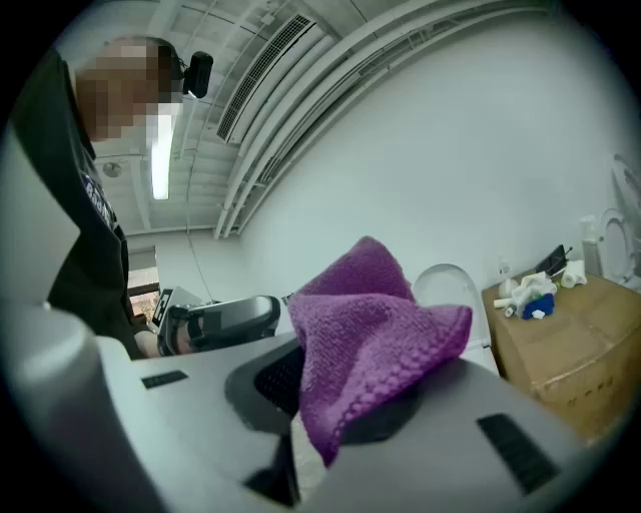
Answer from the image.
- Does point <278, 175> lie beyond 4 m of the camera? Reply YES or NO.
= NO
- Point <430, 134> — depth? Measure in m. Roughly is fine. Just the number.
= 0.8
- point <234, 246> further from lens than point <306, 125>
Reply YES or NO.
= YES
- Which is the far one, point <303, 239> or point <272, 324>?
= point <303, 239>
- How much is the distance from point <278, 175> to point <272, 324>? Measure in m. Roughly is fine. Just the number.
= 1.9
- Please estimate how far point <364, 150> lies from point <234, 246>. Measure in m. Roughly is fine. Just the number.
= 2.6
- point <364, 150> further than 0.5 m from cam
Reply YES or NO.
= YES
